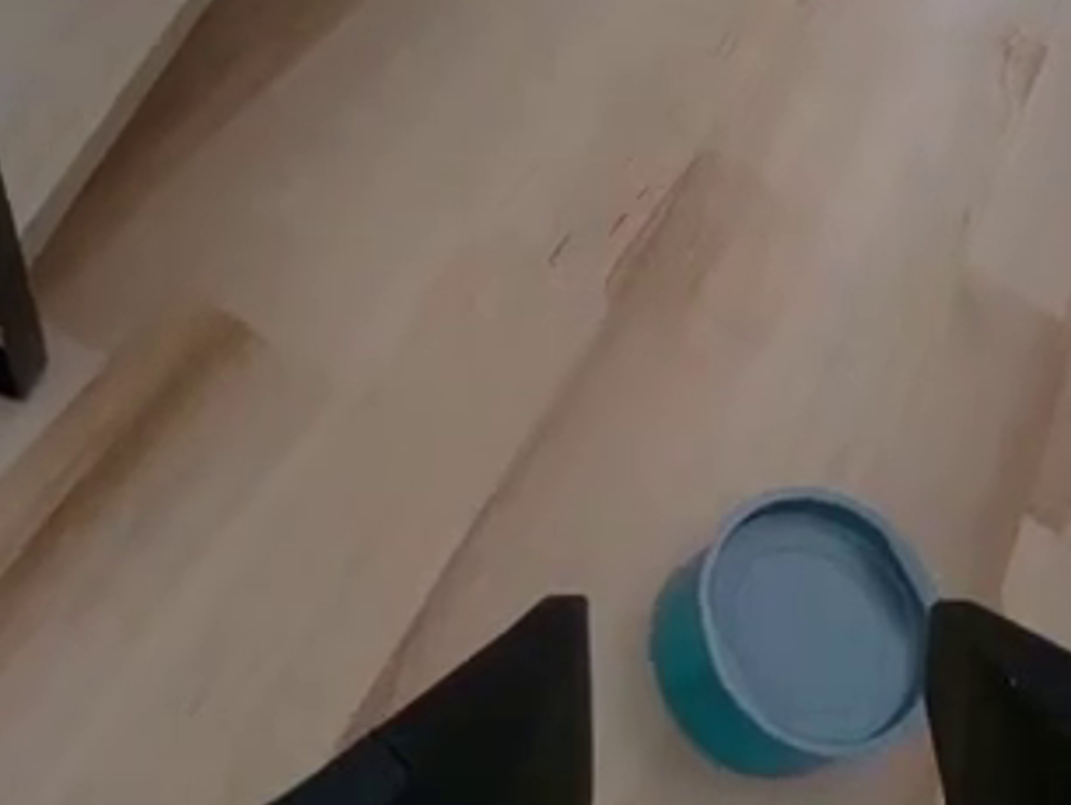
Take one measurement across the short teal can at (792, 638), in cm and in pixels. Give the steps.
Actual span ~ 6.8 cm
Opposite edges: (792, 491), (792, 771)
Apparent span = 771 - 491 = 280 px
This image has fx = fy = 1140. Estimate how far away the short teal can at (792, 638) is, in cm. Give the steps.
Depth = focal length * actual span / apparent span = 1140 * 6.8 / 280 = 27.7 cm
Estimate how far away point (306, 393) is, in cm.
28.1
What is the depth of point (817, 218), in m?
0.367
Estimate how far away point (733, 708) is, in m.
0.258
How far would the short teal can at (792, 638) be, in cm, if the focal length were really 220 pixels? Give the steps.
Depth = focal length * actual span / apparent span = 220 * 6.8 / 280 = 5.3 cm
